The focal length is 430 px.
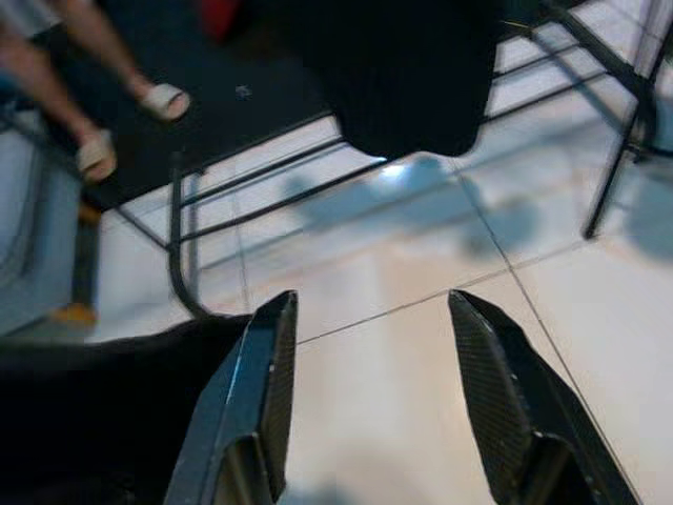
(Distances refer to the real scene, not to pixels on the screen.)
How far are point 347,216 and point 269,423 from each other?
2.910 ft

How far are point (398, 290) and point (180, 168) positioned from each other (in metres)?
0.647

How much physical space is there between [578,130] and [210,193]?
888 millimetres

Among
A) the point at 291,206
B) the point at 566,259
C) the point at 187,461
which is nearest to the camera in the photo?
the point at 187,461

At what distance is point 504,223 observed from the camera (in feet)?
2.671

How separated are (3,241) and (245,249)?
46.9 centimetres

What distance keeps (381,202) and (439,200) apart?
127 mm

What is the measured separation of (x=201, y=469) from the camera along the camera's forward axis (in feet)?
0.205

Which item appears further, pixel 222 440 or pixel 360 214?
pixel 360 214

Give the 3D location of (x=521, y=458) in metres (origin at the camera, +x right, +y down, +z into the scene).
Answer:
(0.031, 0.035, 0.070)

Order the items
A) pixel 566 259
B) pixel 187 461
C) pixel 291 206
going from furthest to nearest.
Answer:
pixel 291 206 → pixel 566 259 → pixel 187 461

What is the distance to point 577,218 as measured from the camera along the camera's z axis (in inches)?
30.20

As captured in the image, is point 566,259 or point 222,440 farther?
point 566,259

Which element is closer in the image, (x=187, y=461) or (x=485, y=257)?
(x=187, y=461)

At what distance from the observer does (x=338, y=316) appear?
829 millimetres

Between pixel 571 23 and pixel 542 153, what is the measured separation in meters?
0.270

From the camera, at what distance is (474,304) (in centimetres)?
10.1

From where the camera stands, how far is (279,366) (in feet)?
0.273

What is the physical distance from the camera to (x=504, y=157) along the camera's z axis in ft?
2.928

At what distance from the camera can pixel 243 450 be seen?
0.219 feet

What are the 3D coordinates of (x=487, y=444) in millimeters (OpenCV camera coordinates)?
(31, 41, 86)

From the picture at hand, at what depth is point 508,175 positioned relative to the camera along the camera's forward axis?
86.5 centimetres

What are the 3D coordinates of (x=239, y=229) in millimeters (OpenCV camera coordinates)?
(-240, -41, 1048)
